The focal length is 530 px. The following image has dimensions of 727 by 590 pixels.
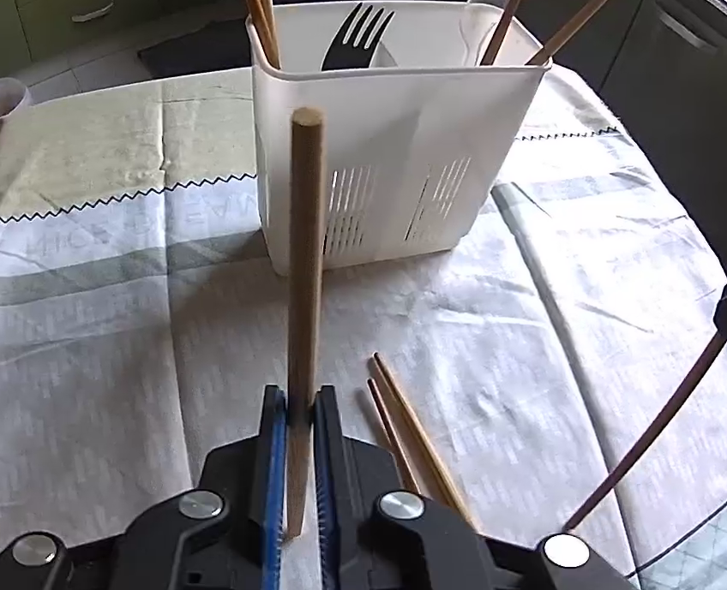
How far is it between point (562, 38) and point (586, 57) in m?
0.831

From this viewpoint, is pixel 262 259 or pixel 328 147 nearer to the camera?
pixel 328 147

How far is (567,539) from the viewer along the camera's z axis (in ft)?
0.234

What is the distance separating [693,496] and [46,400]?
41.9 cm

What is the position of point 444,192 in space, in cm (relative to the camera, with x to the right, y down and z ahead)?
(4.7, -5.8, 29.6)

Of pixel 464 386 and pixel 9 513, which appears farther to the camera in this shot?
pixel 464 386

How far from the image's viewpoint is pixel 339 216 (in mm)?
288

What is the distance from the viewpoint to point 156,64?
149.8 centimetres

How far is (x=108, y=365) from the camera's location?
281 mm

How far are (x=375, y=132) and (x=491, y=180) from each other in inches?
3.71

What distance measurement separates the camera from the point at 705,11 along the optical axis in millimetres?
645

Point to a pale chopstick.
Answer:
(306, 260)

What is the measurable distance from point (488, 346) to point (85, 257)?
270 mm

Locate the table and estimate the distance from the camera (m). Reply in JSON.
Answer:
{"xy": [97, 313], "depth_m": 0.297}

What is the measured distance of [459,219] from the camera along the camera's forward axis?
1.078 ft

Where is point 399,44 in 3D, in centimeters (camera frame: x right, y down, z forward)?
(2.2, -13.3, 26.1)

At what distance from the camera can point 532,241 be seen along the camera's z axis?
1.238 feet

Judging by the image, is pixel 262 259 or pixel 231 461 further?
pixel 262 259

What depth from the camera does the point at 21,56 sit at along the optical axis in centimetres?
129.5
